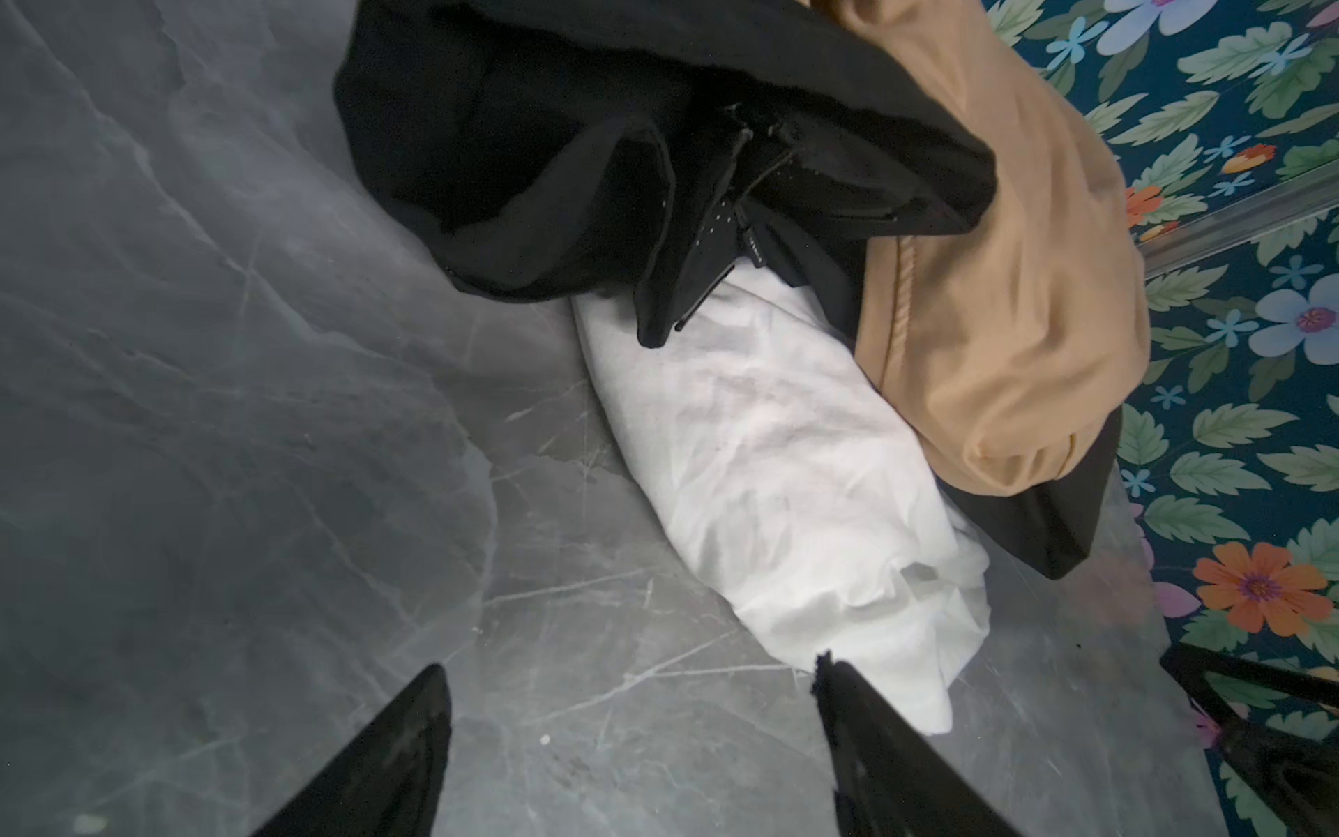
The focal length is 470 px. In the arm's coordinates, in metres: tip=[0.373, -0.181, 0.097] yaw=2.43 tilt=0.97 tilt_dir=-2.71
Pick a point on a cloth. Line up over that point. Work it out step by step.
Cloth: at (783, 492)
Spot straight below the gripper: (514, 665)
Error right in the picture ≈ 0.089 m
Error up in the picture ≈ 0.057 m
Picture right, in the arm's axes = (cos(yaw), sin(yaw)) = (cos(2.43), sin(2.43)) = (-0.757, 0.653)
Picture up, in the arm's axes = (-sin(yaw), cos(yaw)) = (-0.653, -0.757)
Move = error right × picture right + error up × picture up = 0.089 × (-0.757, 0.653) + 0.057 × (-0.653, -0.757) = (-0.105, 0.015) m
New position = tip + move = (0.373, -0.181) + (-0.105, 0.015) = (0.268, -0.166) m
Length of the move = √((-0.105)² + 0.015²) = 0.106 m
Lined up already (within 0.02 m)? 0.106 ≥ 0.02, so no
